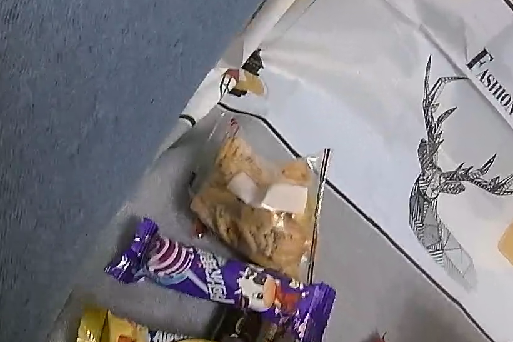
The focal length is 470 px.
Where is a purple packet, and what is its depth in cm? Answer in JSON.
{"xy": [178, 266], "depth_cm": 24.4}
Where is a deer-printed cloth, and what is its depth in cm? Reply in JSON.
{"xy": [497, 89], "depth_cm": 43.5}
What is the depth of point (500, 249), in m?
0.520
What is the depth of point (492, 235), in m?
0.513
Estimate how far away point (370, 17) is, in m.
0.407
